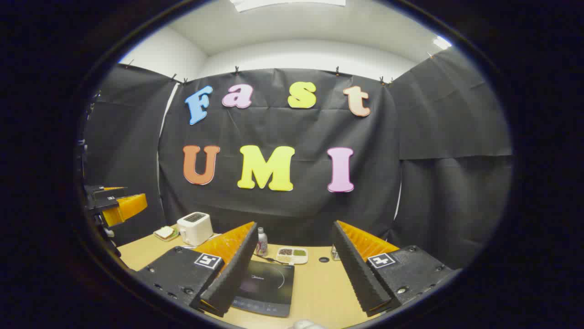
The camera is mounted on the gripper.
> I need to know if the surface at <405, 116> is closer than 2 m to the camera.
A: Yes
B: No
A: Yes
> How far is the divided snack tray seen at <292, 255> from where the picture was taken?
A: 0.639 m
B: 0.298 m
A: 0.639 m
> So how far away from us is the white toaster seen at <195, 227> in this picture?
A: 0.276 m
B: 0.581 m
B: 0.581 m
> Need depth of the surface at <199, 92> from the camera.
A: 0.961 m
B: 1.360 m
C: 0.679 m
A: 0.961 m
> What is the distance between the camera and the surface at <201, 71>?
A: 1.086 m
B: 0.692 m
A: 1.086 m
